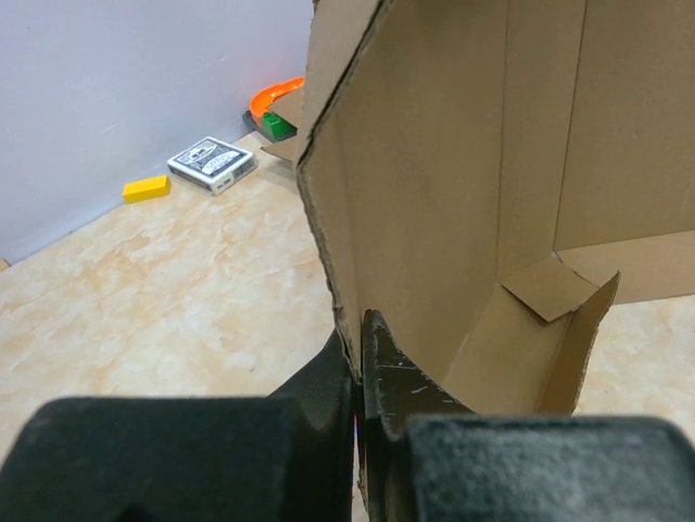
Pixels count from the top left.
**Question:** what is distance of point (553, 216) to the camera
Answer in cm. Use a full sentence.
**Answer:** The photo places point (553, 216) at a depth of 34.7 cm.

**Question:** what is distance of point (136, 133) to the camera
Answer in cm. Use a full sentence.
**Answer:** The photo places point (136, 133) at a depth of 56.0 cm.

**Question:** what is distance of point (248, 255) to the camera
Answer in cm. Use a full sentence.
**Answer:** The photo places point (248, 255) at a depth of 45.5 cm.

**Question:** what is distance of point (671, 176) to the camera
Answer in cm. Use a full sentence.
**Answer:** The photo places point (671, 176) at a depth of 33.2 cm.

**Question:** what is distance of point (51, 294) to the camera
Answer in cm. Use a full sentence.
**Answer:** The photo places point (51, 294) at a depth of 45.8 cm.

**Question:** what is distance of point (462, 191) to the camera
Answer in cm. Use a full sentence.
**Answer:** The photo places point (462, 191) at a depth of 23.7 cm.

